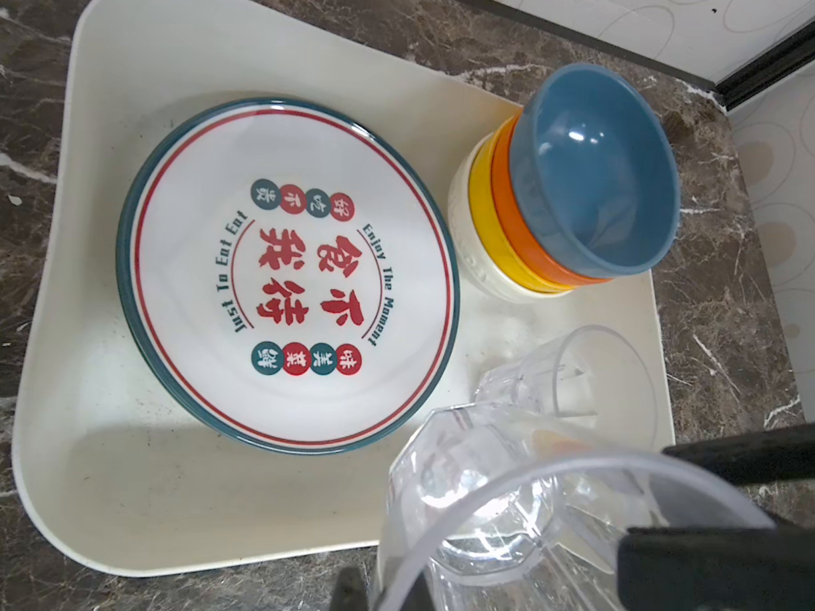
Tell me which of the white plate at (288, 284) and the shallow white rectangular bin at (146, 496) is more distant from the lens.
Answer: That's the white plate.
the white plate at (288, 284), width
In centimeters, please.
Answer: It's about 19.7cm across.
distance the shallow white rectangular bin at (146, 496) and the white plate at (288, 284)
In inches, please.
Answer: 5.1in or so.
